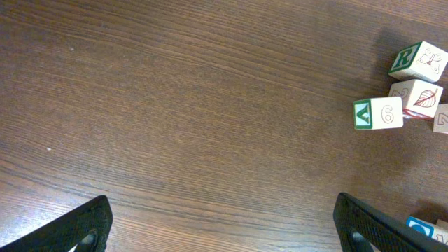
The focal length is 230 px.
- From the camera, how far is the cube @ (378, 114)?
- Depth: 21.8cm.
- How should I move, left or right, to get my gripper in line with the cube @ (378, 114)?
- Hmm, right.
